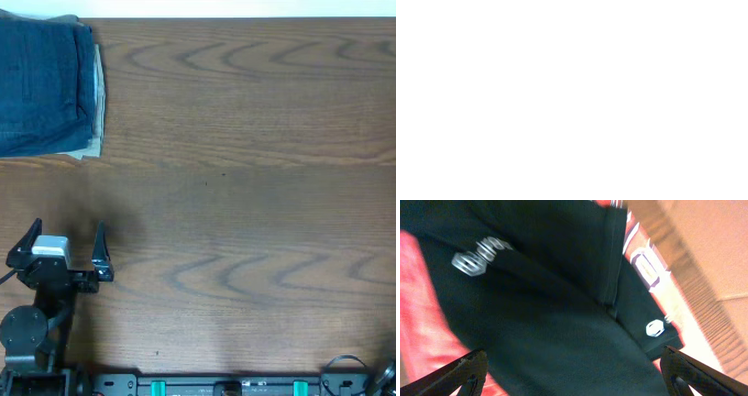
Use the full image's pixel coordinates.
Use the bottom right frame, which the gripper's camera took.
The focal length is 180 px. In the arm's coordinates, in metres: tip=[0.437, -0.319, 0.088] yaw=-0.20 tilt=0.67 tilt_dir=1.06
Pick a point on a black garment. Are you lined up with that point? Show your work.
Black garment: at (547, 319)
Spot straight below the gripper: (554, 349)
Offset right in the picture ≈ -0.007 m
Offset up in the picture ≈ 0.027 m
Picture right, in the arm's axes = (cos(yaw), sin(yaw)) = (cos(-0.20), sin(-0.20)) = (0.980, -0.199)
Picture up, in the arm's axes = (-sin(yaw), cos(yaw)) = (0.199, 0.980)
Move = offset right × picture right + offset up × picture up = -0.007 × (0.980, -0.199) + 0.027 × (0.199, 0.980) = (-0.001, 0.028) m
Goal = tip + move = (0.437, -0.319) + (-0.001, 0.028) = (0.436, -0.291) m
Distance to move = √((-0.001)² + 0.028²) = 0.028 m
Lined up (within 0.02 m)? 0.028 ≥ 0.02, so no
